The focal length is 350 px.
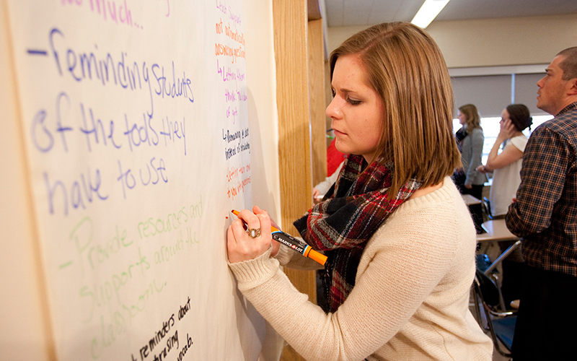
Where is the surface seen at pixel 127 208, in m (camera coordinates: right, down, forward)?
(-0.15, 0.03, 0.32)

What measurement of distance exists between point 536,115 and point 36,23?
6848 millimetres

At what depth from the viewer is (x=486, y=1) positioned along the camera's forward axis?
4383 mm

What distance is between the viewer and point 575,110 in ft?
4.93

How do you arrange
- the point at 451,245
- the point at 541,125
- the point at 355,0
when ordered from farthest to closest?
the point at 355,0 → the point at 541,125 → the point at 451,245

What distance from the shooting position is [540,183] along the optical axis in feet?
4.74

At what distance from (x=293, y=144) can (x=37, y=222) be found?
1.10m

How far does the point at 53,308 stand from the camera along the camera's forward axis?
0.75 feet

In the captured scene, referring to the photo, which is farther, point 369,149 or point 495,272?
point 495,272

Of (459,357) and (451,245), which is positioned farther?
(459,357)

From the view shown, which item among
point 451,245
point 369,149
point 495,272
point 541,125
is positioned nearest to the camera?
point 451,245

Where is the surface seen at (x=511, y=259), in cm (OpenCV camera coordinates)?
(146, 52, 227)

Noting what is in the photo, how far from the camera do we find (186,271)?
454mm

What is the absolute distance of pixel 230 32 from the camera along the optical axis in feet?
2.27

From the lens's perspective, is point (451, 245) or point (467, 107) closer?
point (451, 245)

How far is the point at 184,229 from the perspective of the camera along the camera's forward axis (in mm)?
449

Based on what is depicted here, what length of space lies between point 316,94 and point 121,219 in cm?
243

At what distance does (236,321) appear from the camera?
27.7 inches

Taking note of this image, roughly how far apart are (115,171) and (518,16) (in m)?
6.56

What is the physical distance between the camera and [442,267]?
66cm

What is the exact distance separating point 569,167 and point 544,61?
16.6ft

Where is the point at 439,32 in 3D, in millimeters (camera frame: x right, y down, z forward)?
(2348, -2292, 5379)

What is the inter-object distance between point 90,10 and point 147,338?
12.1 inches
